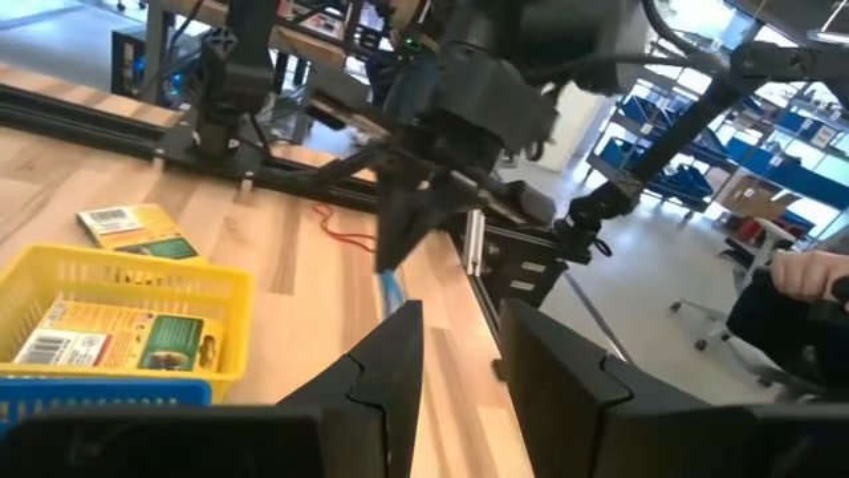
Input: quick check: the blue basket @ 31,396 left or right of the tool tip
Output: left
Input: what is distance of the yellow basket @ 96,276 to the camera
In m, please. Number only.
Output: 0.323
Input: Relative to my gripper, is the yellow basket @ 96,276 on the left or the right?
Output: left
